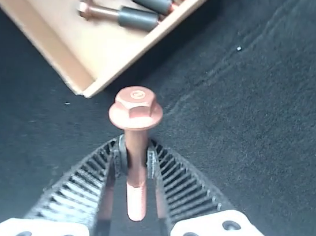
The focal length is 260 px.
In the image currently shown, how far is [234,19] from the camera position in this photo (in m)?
0.23

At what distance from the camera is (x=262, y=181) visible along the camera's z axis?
0.26m

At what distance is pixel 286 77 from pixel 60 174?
252 millimetres

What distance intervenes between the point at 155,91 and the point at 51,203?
18.1 cm

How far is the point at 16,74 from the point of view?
276 mm

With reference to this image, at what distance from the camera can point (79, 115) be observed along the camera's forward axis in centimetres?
27.4

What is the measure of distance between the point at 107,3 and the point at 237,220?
0.23m

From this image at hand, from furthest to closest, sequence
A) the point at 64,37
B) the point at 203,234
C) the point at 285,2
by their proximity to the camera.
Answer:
1. the point at 64,37
2. the point at 285,2
3. the point at 203,234

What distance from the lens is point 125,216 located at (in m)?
0.29

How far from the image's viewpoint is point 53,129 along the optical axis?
283 millimetres

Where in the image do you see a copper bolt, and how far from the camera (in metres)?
(134, 115), 0.109 metres

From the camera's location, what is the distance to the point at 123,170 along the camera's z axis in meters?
0.13

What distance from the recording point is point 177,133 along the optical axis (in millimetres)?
261

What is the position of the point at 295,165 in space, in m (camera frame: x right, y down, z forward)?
(0.131, 0.046, 0.248)

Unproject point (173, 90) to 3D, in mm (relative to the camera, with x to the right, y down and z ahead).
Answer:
(15, -28, 253)

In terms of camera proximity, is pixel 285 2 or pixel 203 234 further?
pixel 285 2

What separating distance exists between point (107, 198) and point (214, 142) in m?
0.17

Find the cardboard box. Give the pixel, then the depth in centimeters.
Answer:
[65,61], 23.8 centimeters

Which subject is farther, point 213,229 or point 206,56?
point 206,56
